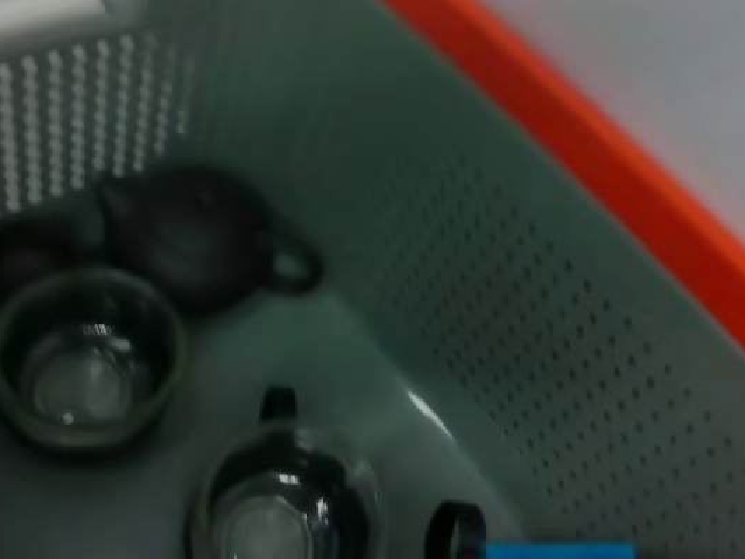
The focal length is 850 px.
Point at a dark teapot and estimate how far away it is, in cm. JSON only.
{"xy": [188, 229], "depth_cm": 39.6}
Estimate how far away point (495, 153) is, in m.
0.327
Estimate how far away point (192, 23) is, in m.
0.366
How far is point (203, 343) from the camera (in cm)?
41.4
